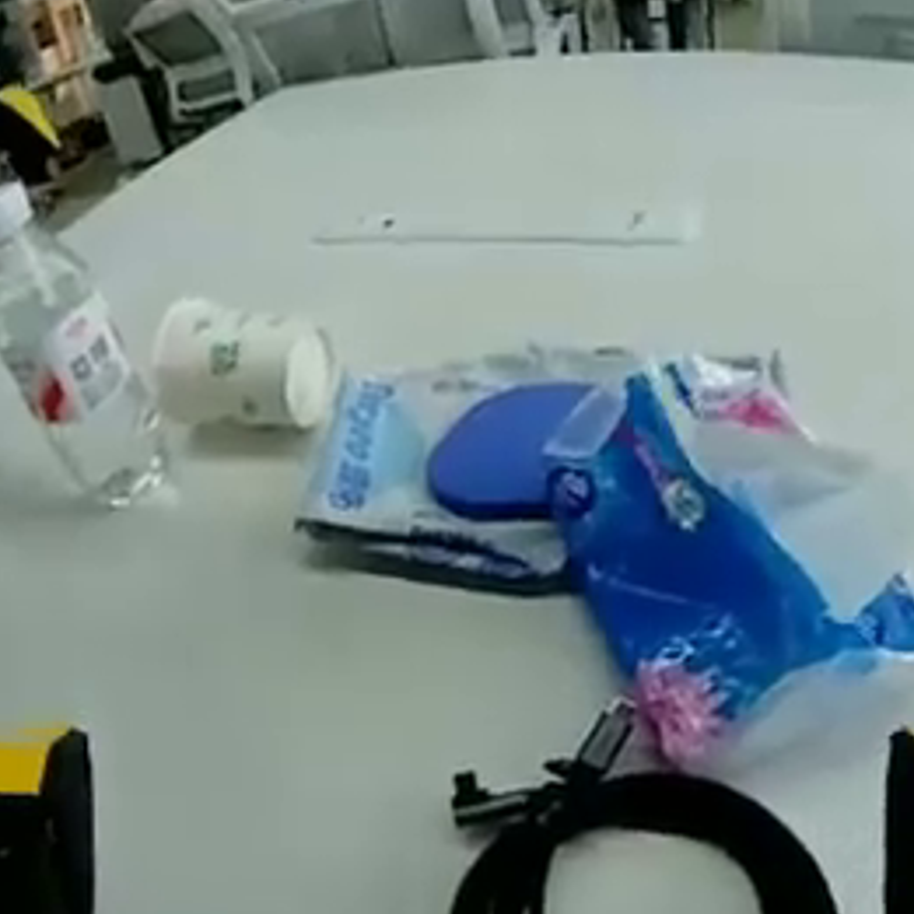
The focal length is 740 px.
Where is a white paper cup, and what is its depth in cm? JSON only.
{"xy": [225, 365], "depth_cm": 37.2}
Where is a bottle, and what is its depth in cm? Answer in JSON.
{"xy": [47, 320], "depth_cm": 31.1}
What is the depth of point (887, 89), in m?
0.740
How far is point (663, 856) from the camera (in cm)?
19.9
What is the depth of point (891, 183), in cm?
52.5
